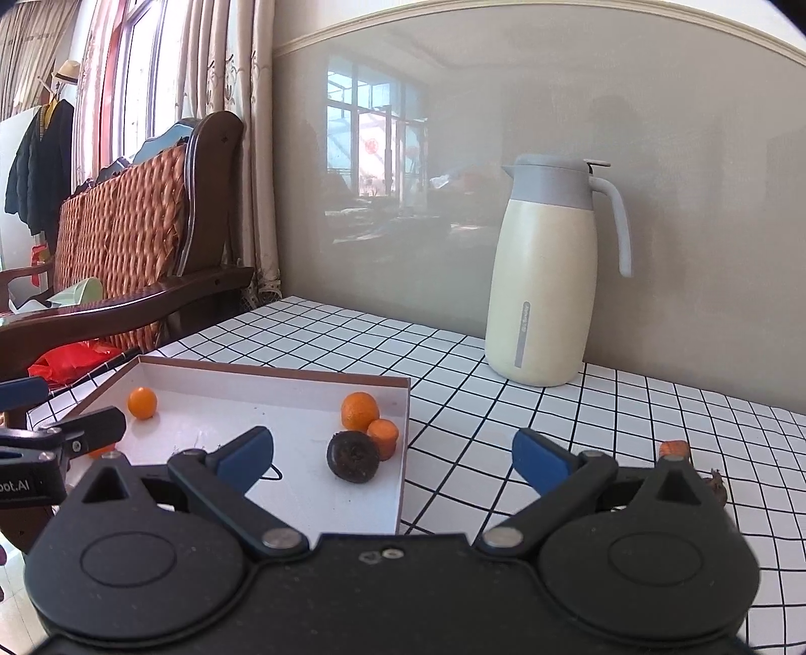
Measured across, the dark purple round fruit at x=353, y=458 comes to 4.3 centimeters.
Measured from the camera, the closer of the small round orange fruit at x=359, y=408 and the dark purple round fruit at x=353, y=458 is the dark purple round fruit.
